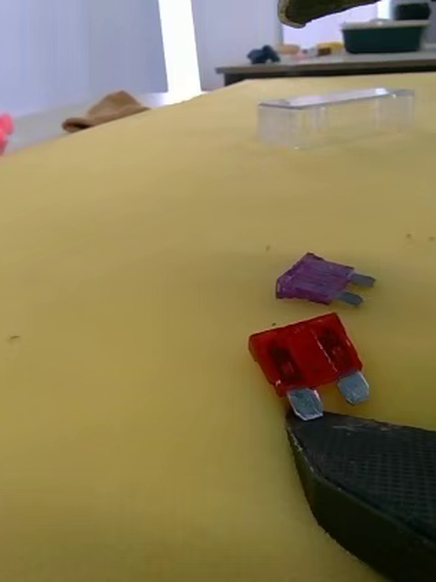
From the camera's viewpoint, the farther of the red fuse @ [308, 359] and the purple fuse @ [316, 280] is the purple fuse.
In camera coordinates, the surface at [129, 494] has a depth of four inches.
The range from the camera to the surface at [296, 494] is four inches.
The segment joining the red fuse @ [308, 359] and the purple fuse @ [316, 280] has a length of two inches.
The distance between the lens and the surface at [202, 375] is five inches.
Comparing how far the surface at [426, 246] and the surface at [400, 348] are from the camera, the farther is the surface at [426, 246].
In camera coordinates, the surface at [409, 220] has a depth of eight inches.
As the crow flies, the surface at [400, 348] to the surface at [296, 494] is two inches.
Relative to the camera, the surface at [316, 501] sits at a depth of three inches.
